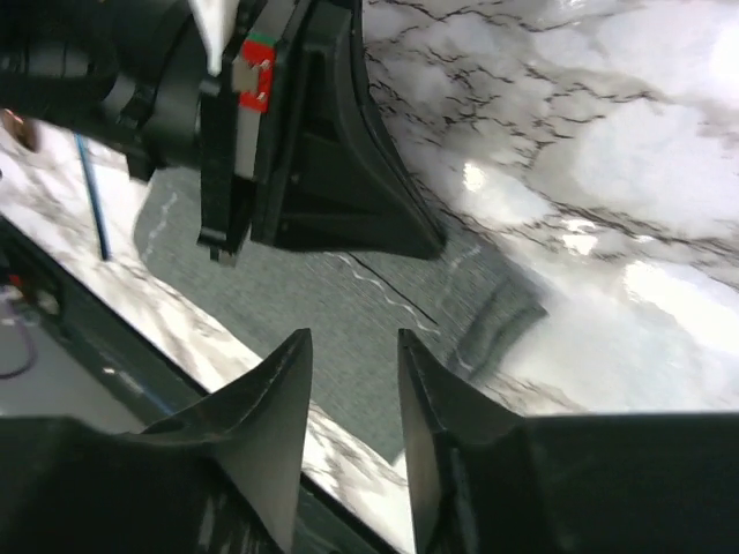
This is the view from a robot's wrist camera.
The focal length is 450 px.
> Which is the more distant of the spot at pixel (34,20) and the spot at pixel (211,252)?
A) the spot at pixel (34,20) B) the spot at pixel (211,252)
B) the spot at pixel (211,252)
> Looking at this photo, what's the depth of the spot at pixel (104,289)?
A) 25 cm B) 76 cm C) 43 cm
C) 43 cm
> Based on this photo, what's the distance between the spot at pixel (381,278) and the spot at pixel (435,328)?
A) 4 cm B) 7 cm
A) 4 cm
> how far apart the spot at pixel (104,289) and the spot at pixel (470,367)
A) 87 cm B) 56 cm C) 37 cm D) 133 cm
C) 37 cm
